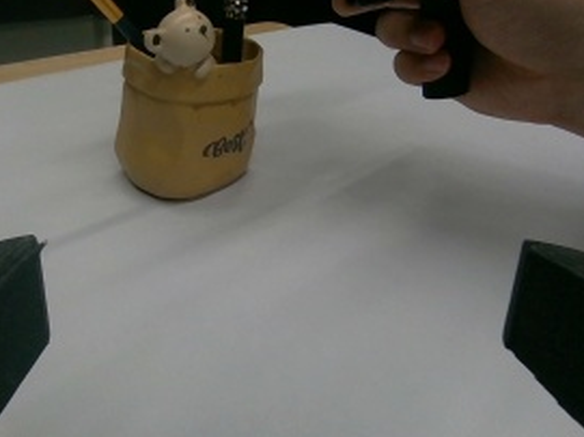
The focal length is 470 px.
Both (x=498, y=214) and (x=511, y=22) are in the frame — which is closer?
(x=511, y=22)

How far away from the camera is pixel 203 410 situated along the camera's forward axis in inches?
6.48

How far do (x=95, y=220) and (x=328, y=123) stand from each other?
213 millimetres

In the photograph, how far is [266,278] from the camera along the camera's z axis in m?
0.227

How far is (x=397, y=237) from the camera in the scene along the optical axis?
275 millimetres

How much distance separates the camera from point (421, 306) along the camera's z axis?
231 millimetres

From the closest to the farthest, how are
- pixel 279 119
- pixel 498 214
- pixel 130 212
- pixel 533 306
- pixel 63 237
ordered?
1. pixel 533 306
2. pixel 63 237
3. pixel 130 212
4. pixel 498 214
5. pixel 279 119

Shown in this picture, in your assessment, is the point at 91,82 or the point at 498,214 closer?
the point at 498,214

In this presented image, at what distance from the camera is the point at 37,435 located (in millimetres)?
144

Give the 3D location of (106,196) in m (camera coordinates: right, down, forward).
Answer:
(-0.107, -0.013, 0.259)

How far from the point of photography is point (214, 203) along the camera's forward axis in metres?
0.271

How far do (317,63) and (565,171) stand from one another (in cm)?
25.4

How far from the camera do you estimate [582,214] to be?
33.0cm

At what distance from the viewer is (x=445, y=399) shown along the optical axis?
0.623 feet

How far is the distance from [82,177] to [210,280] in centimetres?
11.5

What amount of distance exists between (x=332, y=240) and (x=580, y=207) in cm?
18.5

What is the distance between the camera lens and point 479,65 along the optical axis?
26.9 centimetres

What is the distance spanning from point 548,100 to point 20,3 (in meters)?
1.670

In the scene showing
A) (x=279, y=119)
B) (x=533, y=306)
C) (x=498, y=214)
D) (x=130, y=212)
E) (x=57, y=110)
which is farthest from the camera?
(x=279, y=119)

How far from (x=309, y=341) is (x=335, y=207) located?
0.107 m

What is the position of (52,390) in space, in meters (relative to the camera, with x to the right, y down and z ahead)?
(-0.087, 0.063, 0.158)

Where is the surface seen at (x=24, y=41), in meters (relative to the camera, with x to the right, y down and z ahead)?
(-0.898, -0.598, 1.480)

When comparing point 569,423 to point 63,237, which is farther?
point 63,237
